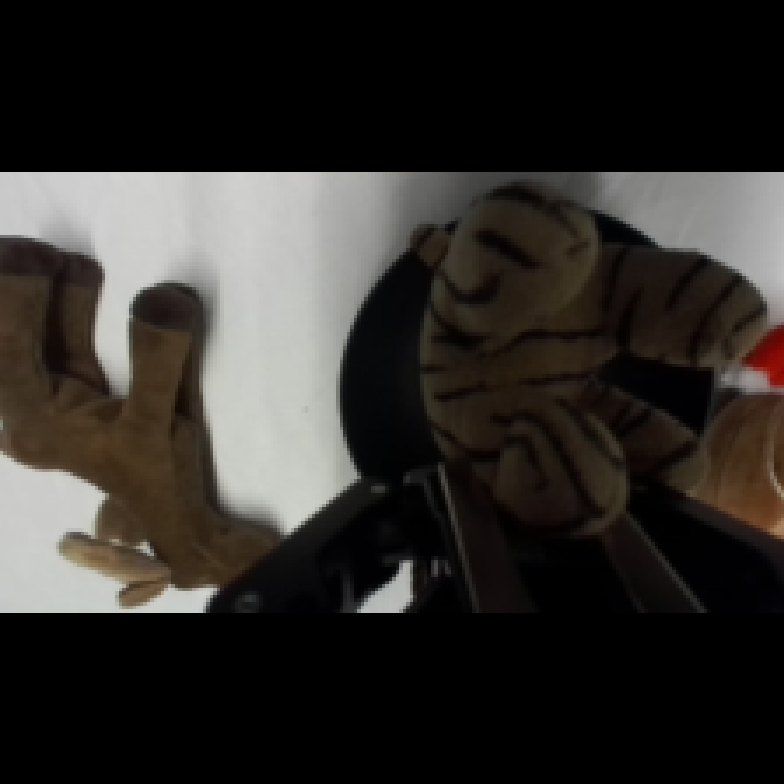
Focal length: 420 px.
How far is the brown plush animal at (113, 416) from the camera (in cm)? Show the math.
Real span ≈ 19.1 cm
Opposite edges: (57, 250), (169, 581)
Span in the image = √((169 − 57)² + (581 − 250)²) = 349 px
Depth = focal length × real span ÷ span in the image = 420 × 19.1 ÷ 349 = 23.0 cm
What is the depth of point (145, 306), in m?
0.21
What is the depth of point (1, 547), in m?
0.30
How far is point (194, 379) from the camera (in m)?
0.26
